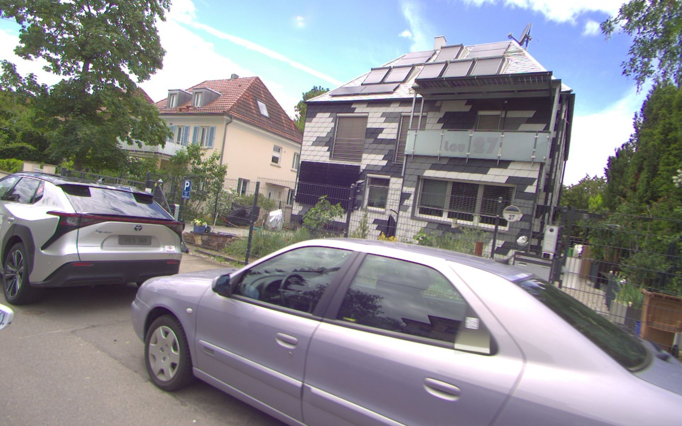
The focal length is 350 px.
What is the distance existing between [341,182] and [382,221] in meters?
2.85

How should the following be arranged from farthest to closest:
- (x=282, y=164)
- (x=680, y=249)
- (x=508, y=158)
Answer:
(x=282, y=164) > (x=508, y=158) > (x=680, y=249)

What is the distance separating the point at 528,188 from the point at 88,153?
1911 centimetres

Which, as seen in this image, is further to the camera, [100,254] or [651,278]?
[651,278]

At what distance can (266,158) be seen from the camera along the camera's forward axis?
2586 cm

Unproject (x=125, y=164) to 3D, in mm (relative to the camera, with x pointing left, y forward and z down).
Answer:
(10898, 17630, -2823)

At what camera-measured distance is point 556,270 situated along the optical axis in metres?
4.63

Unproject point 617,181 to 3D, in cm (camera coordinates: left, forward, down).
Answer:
(-1376, 1754, -196)

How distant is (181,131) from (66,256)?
2339 cm

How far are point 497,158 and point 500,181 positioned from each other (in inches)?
30.5

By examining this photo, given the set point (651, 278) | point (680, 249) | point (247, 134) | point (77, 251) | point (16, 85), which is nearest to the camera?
point (77, 251)

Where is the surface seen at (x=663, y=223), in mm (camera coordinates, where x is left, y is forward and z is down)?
(-7641, 8343, 10)

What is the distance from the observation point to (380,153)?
16.0 m

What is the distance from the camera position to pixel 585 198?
32.9m

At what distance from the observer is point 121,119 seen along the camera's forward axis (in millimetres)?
15353

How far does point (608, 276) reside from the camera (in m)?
9.31

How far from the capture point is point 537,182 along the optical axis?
37.6 ft

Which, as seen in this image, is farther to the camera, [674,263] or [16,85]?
[16,85]

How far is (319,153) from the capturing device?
17.9 m

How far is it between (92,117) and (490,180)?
1767 centimetres

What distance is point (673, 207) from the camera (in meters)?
7.64

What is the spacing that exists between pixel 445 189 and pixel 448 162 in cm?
101

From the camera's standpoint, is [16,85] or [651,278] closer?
[651,278]
